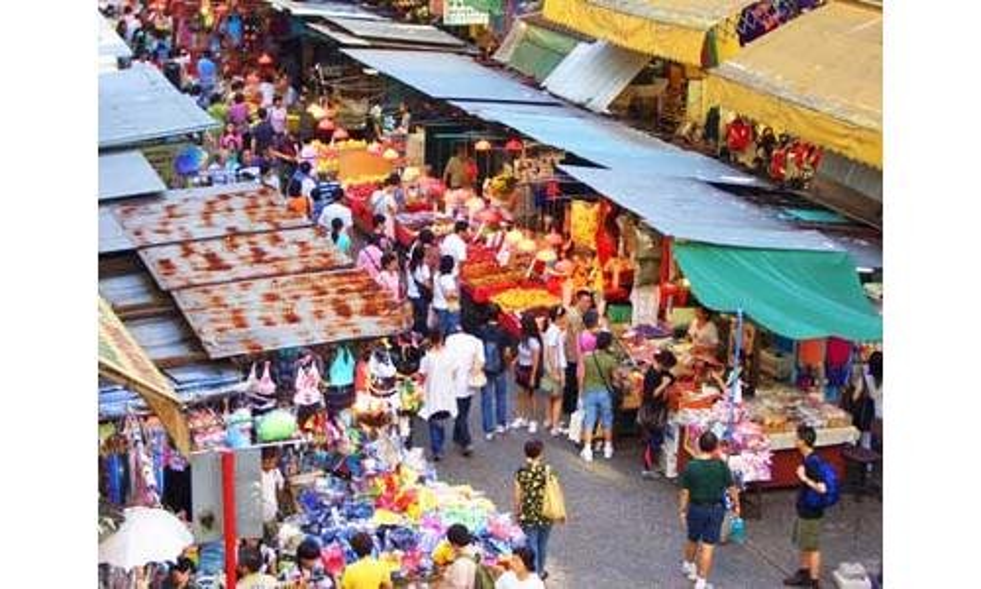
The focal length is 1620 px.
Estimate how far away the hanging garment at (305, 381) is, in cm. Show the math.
Edge pixels: (311, 363), (311, 405)
Physical size ≈ 35.6 cm
Size in the image = 405 - 363 = 42 px
Distance from the camera = focal length × physical size / size in the image = 1620 × 35.6 / 42 = 1373.1 cm
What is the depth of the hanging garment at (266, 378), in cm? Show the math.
Edge pixels: (269, 361), (261, 395)
Physical size ≈ 28.1 cm
Size in the image = √((269 - 261)² + (395 - 361)²) = 35 px
Distance from the camera = focal length × physical size / size in the image = 1620 × 28.1 / 35 = 1300.6 cm
